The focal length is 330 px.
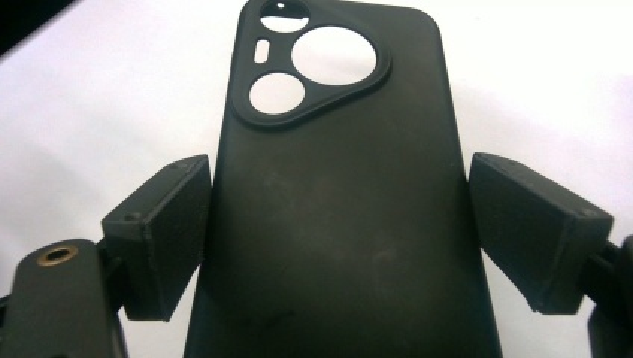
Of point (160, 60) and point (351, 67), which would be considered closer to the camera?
point (351, 67)

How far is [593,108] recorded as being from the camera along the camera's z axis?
0.603ft

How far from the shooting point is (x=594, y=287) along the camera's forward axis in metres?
0.06

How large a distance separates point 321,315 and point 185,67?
265mm

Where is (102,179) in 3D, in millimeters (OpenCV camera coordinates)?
(-154, 1, 232)

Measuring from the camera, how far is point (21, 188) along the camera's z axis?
244mm

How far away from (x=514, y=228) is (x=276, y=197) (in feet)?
0.20

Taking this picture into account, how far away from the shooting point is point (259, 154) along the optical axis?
3.70 inches

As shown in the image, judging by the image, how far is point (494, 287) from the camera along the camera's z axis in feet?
0.49

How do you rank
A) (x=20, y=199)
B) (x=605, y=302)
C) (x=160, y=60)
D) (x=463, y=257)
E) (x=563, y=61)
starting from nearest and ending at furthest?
(x=605, y=302)
(x=463, y=257)
(x=563, y=61)
(x=20, y=199)
(x=160, y=60)

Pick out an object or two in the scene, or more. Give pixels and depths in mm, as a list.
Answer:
- phone case [336, 224]: 87 mm

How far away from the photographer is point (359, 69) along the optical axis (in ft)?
0.77

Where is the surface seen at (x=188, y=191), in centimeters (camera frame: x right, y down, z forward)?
(-3.1, 0.3, 8.0)

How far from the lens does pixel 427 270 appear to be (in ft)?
0.27

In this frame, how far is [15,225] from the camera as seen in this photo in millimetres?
226

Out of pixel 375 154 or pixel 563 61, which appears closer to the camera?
pixel 375 154

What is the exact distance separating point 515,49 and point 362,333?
0.23 m
